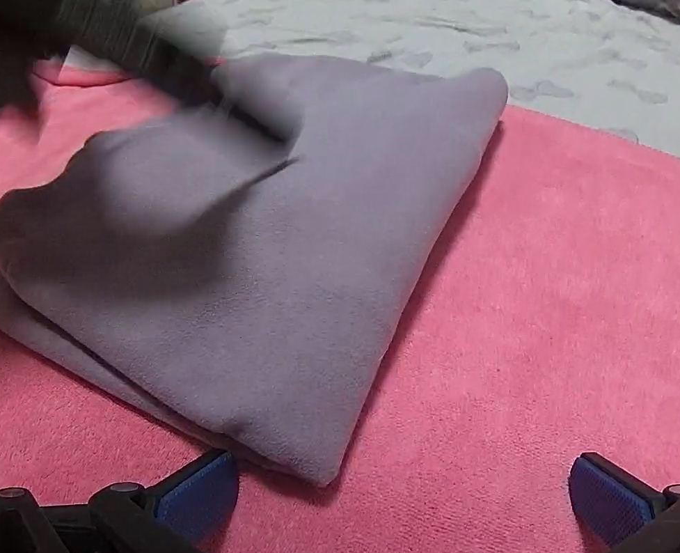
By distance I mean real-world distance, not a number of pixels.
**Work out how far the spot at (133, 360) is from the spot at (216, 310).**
3.2 cm

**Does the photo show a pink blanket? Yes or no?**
yes

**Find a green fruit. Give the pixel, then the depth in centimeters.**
No green fruit in view, so I can't say.

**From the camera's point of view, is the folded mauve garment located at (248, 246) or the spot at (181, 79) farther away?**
the folded mauve garment located at (248, 246)

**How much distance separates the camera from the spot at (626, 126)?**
32.5 cm

